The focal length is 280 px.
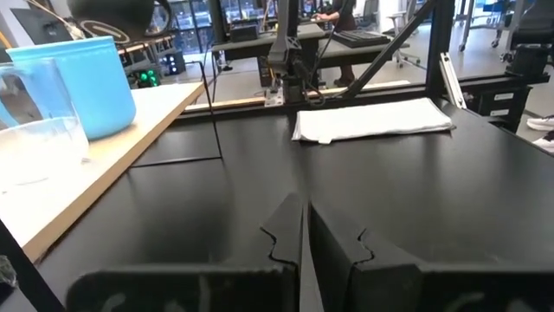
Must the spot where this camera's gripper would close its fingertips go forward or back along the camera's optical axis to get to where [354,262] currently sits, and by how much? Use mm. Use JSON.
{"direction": "back", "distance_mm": 51}

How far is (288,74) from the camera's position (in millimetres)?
724

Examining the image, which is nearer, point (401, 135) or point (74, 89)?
point (74, 89)

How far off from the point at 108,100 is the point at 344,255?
0.298 meters

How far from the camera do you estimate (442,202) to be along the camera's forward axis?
1.188ft

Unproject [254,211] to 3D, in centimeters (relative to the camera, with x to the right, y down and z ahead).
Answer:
(-3.5, 7.4, 39.8)

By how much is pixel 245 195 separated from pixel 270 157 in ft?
0.396

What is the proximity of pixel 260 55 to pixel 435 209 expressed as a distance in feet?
3.300

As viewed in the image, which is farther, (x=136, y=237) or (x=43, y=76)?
(x=136, y=237)

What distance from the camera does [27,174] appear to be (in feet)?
0.616

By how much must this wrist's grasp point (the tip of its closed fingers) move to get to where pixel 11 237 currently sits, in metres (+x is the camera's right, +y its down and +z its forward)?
(-0.148, 0.021, 0.034)

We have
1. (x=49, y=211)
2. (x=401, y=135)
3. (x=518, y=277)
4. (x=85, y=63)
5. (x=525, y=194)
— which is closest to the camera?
(x=518, y=277)

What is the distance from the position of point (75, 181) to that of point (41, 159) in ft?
0.099

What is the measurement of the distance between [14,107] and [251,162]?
37.2 cm

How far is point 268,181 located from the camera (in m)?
0.460

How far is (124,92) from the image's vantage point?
11.79 inches

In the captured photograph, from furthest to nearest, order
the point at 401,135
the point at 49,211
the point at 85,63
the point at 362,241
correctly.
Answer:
the point at 401,135 → the point at 85,63 → the point at 49,211 → the point at 362,241

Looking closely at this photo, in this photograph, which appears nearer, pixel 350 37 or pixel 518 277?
pixel 518 277

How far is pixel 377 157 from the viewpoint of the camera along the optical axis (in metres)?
0.481

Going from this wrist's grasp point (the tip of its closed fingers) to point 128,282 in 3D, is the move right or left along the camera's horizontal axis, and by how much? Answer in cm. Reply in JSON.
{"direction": "left", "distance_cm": 2.9}

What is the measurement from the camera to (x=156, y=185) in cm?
49.5

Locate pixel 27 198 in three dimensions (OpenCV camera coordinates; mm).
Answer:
(-181, 28, 198)

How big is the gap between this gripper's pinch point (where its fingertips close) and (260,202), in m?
0.309

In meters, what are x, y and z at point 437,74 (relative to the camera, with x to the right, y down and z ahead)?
(0.400, -0.214, 0.703)

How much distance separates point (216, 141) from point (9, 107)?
1.497 ft

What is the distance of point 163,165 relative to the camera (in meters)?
0.561

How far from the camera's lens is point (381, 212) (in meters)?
0.361
